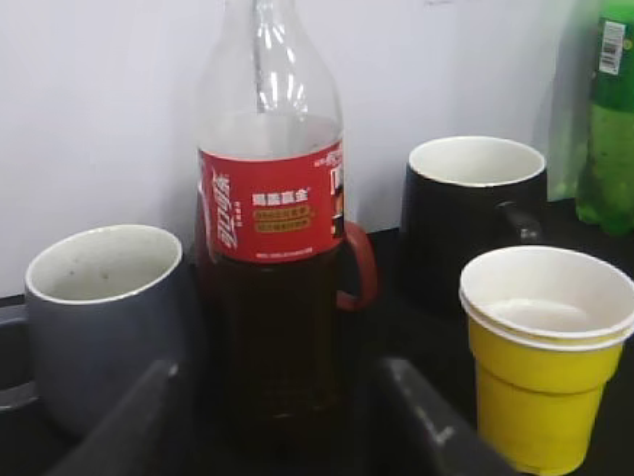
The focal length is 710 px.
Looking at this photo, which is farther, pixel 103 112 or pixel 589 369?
pixel 103 112

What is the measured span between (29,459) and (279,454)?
12.0 cm

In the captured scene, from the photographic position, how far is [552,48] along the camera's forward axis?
1.755ft

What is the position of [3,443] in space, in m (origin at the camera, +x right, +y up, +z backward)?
(-0.155, -0.102, -0.347)

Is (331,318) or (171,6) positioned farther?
(171,6)

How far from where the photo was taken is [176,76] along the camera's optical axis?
17.72 inches

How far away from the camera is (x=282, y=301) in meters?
0.288

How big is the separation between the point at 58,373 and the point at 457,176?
27.6cm

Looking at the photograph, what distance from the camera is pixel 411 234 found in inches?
17.52

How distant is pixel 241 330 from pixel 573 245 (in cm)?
30.7

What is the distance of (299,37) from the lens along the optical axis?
27.4 centimetres

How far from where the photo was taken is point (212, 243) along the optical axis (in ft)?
0.949

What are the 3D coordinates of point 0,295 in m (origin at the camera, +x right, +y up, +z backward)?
(-0.214, -0.039, -0.472)

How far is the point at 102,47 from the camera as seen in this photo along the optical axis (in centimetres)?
42.7

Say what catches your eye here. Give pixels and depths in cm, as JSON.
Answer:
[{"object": "dark cola bottle", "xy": [269, 260], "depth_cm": 27.7}, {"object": "gray cup", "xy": [103, 333], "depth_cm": 31.0}]

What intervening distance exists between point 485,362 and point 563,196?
31.3cm

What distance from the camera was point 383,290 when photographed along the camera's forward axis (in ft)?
1.527

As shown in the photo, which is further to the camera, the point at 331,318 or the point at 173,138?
the point at 173,138
